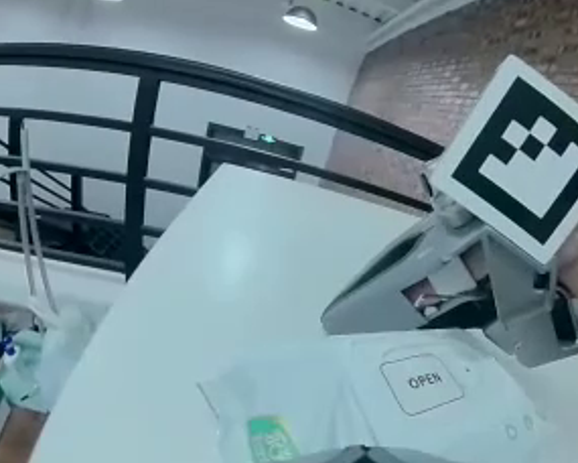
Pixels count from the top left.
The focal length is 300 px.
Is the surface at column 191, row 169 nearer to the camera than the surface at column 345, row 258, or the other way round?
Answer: surface at column 345, row 258
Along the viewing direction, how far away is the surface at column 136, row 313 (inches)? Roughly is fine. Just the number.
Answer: 9
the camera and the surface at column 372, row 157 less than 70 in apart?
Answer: Nope
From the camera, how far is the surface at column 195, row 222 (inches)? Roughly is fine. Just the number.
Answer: 16
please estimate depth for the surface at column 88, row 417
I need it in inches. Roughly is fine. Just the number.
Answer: 6
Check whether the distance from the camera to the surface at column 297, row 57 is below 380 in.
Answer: Yep
